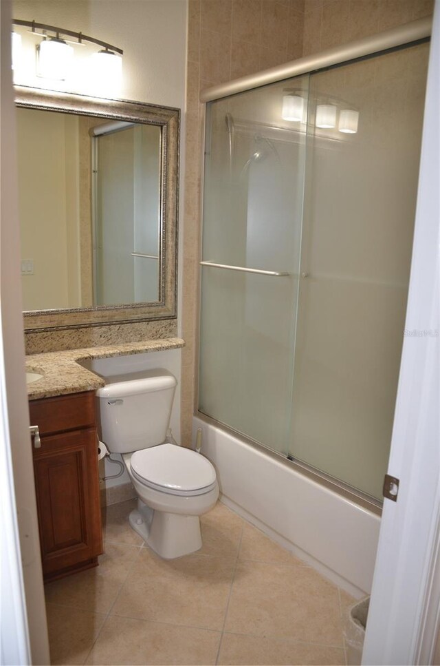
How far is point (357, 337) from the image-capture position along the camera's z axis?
6.82ft

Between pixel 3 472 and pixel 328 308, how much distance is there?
60.8 inches

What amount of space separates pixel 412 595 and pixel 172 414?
6.05 ft

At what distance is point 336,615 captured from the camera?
201 centimetres

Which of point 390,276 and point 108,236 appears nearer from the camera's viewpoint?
point 390,276

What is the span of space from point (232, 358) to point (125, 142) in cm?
118

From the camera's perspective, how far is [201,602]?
207 cm

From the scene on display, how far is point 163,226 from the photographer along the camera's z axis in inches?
104

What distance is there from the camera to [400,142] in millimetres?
1862

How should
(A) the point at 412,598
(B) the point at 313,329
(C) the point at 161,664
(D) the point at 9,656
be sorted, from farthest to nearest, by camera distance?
1. (B) the point at 313,329
2. (C) the point at 161,664
3. (A) the point at 412,598
4. (D) the point at 9,656

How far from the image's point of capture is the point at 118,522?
2602mm

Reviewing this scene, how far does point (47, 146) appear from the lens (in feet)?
7.38

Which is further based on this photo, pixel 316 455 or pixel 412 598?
pixel 316 455

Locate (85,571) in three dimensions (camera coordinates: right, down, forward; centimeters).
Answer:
(-57, 101, 222)

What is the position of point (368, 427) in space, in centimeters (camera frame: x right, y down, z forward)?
(59, 37, 207)

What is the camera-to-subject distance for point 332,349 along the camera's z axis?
2189 mm

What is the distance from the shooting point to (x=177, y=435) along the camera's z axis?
293 centimetres

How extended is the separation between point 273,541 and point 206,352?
3.37 ft

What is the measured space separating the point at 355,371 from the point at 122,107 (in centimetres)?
158

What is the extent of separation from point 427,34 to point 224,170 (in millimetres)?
1174

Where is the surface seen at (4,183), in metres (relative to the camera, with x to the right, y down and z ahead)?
(-0.36, -0.25, 0.88)

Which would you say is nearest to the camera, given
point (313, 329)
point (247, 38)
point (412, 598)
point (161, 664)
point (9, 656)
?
point (9, 656)

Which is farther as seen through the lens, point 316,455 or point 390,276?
point 316,455
